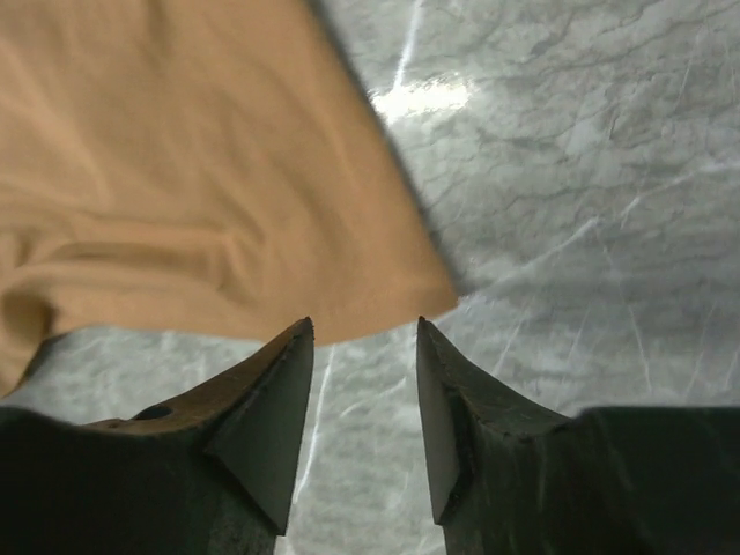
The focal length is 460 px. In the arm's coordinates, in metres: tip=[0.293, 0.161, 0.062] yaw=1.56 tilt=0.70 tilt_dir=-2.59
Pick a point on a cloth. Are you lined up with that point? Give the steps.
Cloth: at (201, 182)
Spot straight below the gripper: (416, 286)
Offset right in the image ≈ -0.112 m
Offset up in the image ≈ 0.040 m
Image right, in the arm's axes = (cos(yaw), sin(yaw)) = (cos(1.56), sin(1.56)) = (0.011, 1.000)
Image up, in the arm's axes = (-sin(yaw), cos(yaw)) = (-1.000, 0.011)
Move = offset right * image right + offset up * image up = -0.112 * (0.011, 1.000) + 0.040 * (-1.000, 0.011) = (-0.041, -0.112) m
New position = tip + move = (0.293, 0.161) + (-0.041, -0.112) = (0.252, 0.049) m
Distance to move = sqrt((-0.041)^2 + (-0.112)^2) = 0.119 m
Lined up (within 0.02 m)? 0.119 >= 0.02, so no
